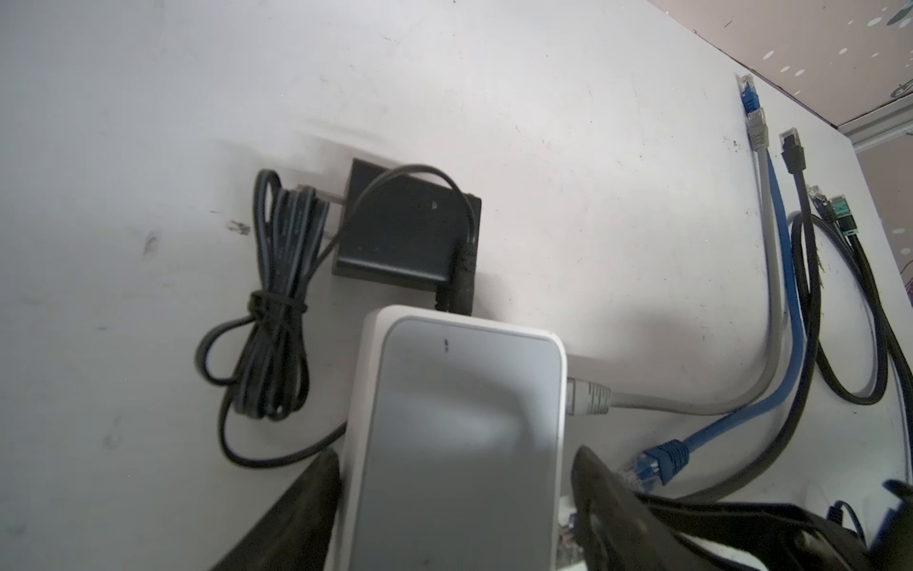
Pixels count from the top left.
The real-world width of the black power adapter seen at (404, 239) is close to 43 millimetres.
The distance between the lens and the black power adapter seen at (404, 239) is 107 millimetres.
